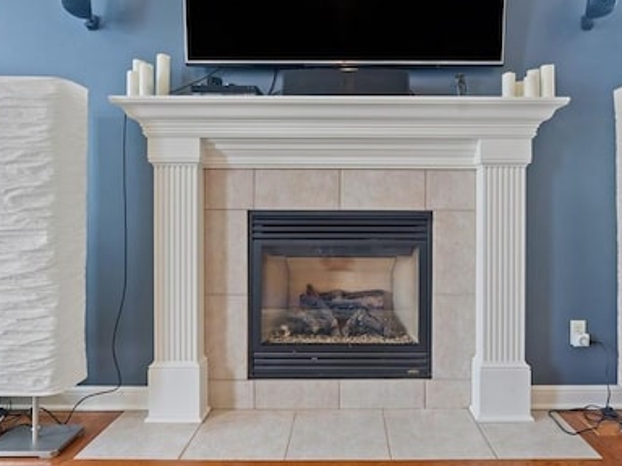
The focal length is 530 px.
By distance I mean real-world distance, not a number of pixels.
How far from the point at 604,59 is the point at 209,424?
2311 mm

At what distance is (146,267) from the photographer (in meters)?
2.43

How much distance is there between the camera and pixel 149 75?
2.23 metres

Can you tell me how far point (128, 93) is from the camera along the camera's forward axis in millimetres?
2236

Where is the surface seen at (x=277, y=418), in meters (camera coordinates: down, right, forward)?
(0.77, -0.13, 2.25)

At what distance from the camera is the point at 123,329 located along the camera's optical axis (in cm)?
245

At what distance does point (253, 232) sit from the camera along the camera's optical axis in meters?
2.34

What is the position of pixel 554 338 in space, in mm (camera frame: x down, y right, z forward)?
(474, 1094, 2333)

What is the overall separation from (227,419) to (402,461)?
30.3 inches

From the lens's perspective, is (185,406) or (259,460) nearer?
(259,460)

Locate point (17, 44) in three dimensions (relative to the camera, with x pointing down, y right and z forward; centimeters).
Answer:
(-84, -130, 242)

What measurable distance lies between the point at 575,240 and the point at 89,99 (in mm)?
2256

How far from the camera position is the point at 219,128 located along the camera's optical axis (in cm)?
220

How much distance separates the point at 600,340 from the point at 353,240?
1191 millimetres

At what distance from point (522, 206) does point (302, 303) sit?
1.06 m

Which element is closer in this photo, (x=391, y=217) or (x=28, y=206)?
(x=28, y=206)

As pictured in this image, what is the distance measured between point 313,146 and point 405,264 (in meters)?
0.67

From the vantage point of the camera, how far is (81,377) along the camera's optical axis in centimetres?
213

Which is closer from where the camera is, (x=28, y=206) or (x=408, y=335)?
(x=28, y=206)

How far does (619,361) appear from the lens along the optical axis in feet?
6.67

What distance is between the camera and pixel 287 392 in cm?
235
